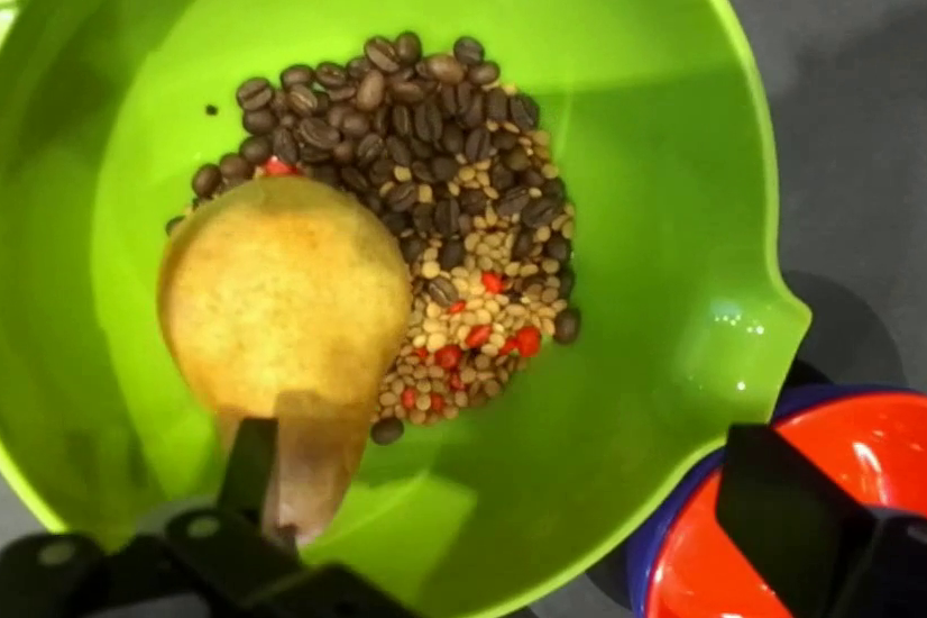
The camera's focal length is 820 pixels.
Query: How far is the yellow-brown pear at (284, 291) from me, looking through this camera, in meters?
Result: 0.188m
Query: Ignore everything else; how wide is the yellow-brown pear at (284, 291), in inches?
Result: 2.3in
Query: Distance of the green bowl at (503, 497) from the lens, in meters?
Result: 0.232m
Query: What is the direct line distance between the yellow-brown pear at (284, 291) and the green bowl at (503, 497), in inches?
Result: 3.6in
